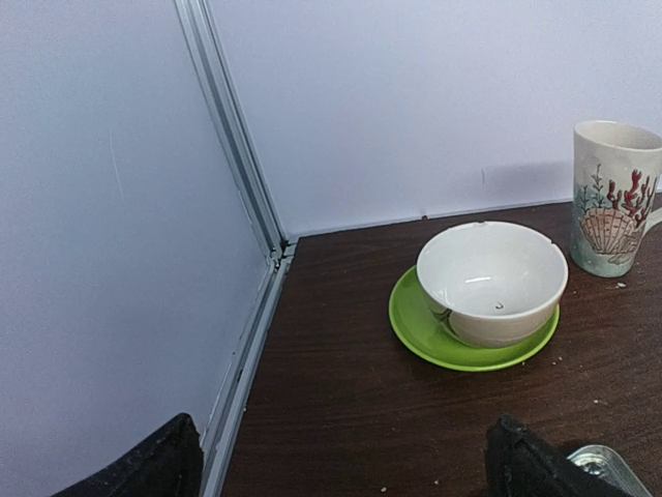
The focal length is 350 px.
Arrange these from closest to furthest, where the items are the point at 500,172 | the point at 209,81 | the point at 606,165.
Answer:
1. the point at 606,165
2. the point at 209,81
3. the point at 500,172

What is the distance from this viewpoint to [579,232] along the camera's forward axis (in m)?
0.289

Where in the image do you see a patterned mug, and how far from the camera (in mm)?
(615, 198), 232 mm

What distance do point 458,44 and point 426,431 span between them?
16.21 inches

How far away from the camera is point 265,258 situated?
1.646ft

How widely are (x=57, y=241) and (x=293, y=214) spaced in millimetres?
357

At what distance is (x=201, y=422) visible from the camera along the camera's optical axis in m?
0.286

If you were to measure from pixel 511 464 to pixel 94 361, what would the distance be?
9.58 inches

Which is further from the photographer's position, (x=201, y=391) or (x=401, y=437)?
(x=201, y=391)

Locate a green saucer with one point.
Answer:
(455,351)

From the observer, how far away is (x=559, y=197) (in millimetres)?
441

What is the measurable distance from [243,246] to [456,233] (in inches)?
10.97

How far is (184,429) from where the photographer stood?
85 mm

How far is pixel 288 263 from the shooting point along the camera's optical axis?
45.4 centimetres

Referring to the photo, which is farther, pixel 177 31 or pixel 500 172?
pixel 500 172

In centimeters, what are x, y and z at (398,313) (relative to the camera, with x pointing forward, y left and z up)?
(30.2, -5.2, -4.8)

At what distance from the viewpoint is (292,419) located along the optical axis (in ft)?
0.821

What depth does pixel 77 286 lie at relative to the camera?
188 millimetres

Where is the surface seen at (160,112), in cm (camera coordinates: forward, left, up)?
(29.8, 18.0, 14.7)

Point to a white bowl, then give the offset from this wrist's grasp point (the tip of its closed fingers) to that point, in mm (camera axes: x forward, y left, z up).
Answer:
[493, 281], offset (198, -137, 33)
